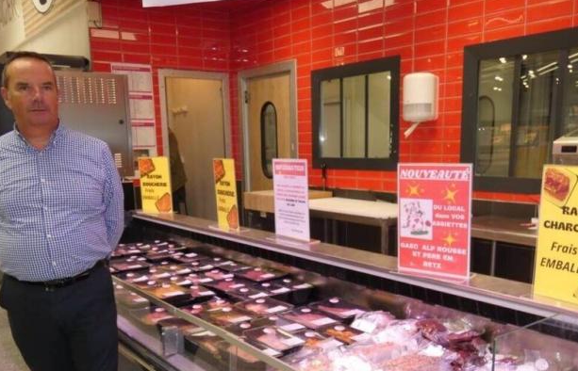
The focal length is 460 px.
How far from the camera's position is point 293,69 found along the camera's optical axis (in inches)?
206

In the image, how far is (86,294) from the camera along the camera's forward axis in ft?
5.98

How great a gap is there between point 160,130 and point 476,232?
12.5 feet

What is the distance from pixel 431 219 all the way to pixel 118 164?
3.82 meters

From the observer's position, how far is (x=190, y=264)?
2.53 metres

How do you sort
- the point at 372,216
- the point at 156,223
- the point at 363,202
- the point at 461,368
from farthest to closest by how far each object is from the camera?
the point at 363,202, the point at 372,216, the point at 156,223, the point at 461,368

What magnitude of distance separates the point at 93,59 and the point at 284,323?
4.35 meters

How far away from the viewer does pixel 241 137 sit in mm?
6140

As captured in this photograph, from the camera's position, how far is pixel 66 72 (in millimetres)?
4224

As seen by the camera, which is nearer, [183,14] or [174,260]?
[174,260]

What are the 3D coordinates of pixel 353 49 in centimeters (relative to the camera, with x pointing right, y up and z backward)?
(63, 134, -457)

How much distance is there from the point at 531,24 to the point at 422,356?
2.85 metres

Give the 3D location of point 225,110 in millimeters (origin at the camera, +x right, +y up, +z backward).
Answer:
(-843, 1000, -6206)

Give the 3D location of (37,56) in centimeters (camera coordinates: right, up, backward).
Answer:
(-96, 49, -179)

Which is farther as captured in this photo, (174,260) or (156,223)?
(156,223)

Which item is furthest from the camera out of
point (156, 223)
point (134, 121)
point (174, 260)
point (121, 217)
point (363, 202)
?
point (134, 121)

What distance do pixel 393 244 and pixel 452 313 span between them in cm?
229

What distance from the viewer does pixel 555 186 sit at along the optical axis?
1.19 metres

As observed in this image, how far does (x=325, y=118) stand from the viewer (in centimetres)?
500

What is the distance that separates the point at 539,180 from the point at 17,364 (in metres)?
4.00

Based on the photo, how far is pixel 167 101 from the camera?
5654 mm

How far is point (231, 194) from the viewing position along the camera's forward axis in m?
2.35

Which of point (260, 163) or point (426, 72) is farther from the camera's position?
point (260, 163)
